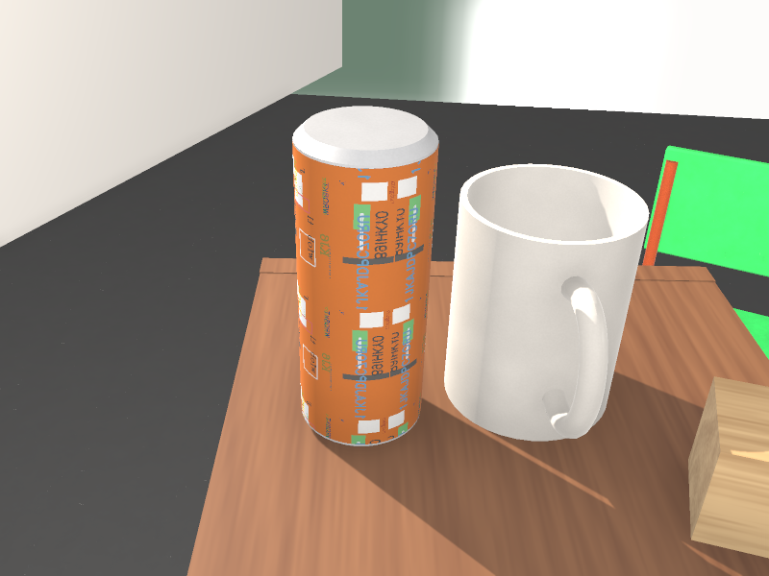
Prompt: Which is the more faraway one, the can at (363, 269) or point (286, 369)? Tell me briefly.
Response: Point (286, 369), it's more distant.

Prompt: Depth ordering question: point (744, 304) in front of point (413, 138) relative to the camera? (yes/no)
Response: No.

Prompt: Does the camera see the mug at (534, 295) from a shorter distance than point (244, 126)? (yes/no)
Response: Yes.

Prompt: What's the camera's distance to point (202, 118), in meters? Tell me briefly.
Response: Estimated at 4.078 m.

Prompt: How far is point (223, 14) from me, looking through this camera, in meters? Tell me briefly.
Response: It's 4.024 m away.

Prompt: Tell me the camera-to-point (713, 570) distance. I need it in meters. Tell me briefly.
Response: About 0.290 m.

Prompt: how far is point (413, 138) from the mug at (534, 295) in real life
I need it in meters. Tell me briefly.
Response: 0.078 m or so.

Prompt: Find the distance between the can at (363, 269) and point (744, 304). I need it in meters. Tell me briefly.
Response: Looks like 2.937 m.

